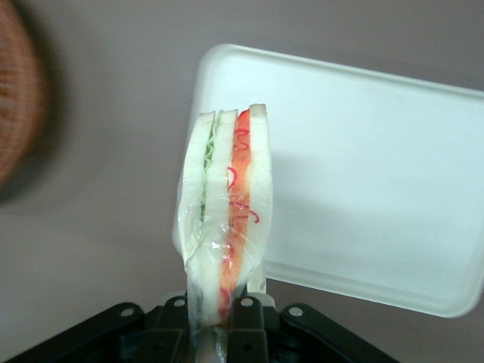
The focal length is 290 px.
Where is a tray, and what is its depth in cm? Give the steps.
Pixel: (377, 174)
Edges: (320, 289), (361, 70)
Size in pixels = √((361 − 320)² + (289 − 70)²) = 223 px
Actual size ≈ 27.0 cm
Distance = focal length × actual size / size in pixels = 290 × 27.0 / 223 = 35.1 cm
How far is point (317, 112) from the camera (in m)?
0.341
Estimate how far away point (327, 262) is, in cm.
37.1
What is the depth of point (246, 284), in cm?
12.7
